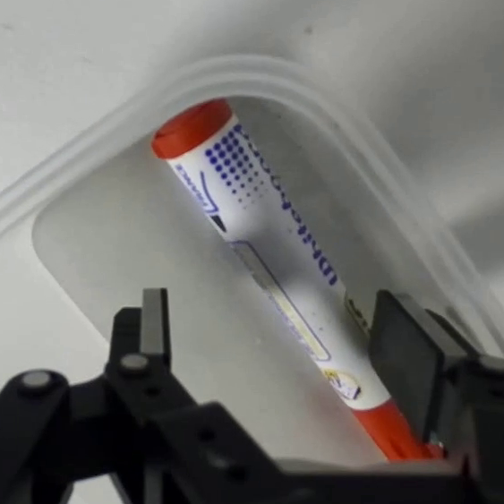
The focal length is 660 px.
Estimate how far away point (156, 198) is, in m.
0.189
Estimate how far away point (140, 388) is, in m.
0.118
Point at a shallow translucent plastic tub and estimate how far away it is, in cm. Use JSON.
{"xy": [94, 232], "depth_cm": 19.5}
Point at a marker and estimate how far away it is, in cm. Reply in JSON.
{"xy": [201, 142], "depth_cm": 16.5}
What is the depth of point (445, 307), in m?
0.200
